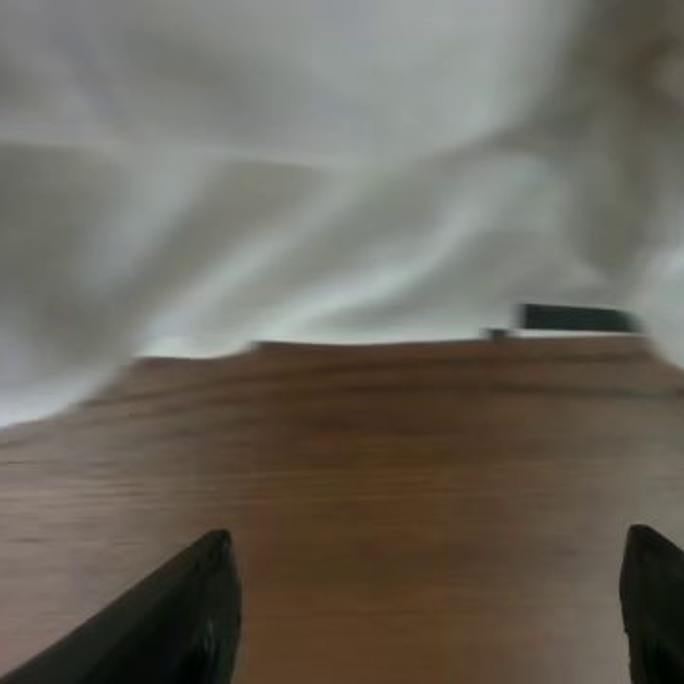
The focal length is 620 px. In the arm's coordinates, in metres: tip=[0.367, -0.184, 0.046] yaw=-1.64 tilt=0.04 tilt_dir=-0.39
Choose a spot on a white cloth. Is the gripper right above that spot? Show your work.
White cloth: pixel (143, 177)
Spot straight below the gripper: (429, 391)
Gap right in the picture ≈ -0.059 m
Gap up in the picture ≈ 0.049 m
Picture right, in the arm's axes = (cos(yaw), sin(yaw)) = (cos(-1.64), sin(-1.64)) = (-0.069, -0.998)
Picture up, in the arm's axes = (-sin(yaw), cos(yaw)) = (0.998, -0.069)
Move = gap right × picture right + gap up × picture up = -0.059 × (-0.069, -0.998) + 0.049 × (0.998, -0.069) = (0.053, 0.056) m
New position = tip + move = (0.367, -0.184) + (0.053, 0.056) = (0.420, -0.128) m
Distance to move = √(0.053² + 0.056²) = 0.077 m
Lined up (within 0.02 m)? 0.077 ≥ 0.02, so no
